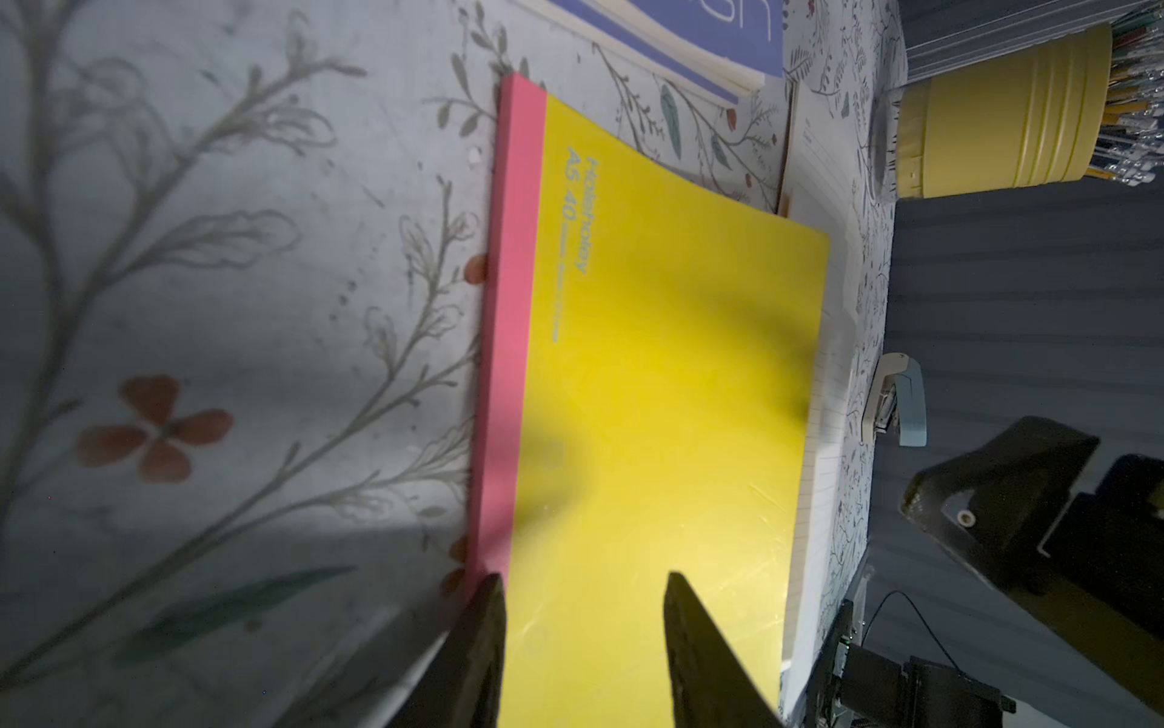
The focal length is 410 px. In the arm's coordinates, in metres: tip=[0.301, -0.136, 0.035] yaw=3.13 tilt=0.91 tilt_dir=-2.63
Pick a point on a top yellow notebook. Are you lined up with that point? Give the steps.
Top yellow notebook: pixel (656, 289)
Where the gripper would land if lowered straight down: (530, 565)
Offset right in the picture ≈ 0.051 m
Offset up in the picture ≈ 0.071 m
Picture right, in the arm's axes = (cos(yaw), sin(yaw)) = (cos(3.13), sin(3.13)) = (-1.000, 0.012)
Picture up, in the arm's axes = (-sin(yaw), cos(yaw)) = (-0.012, -1.000)
Move = offset right · picture right + offset up · picture up = 0.051 · (-1.000, 0.012) + 0.071 · (-0.012, -1.000) = (-0.052, -0.070) m
New position = tip + move = (0.301, -0.136) + (-0.052, -0.070) = (0.249, -0.206) m
Length of the move = √((-0.052)² + (-0.070)²) = 0.087 m
Lined up (within 0.02 m)? 0.087 ≥ 0.02, so no
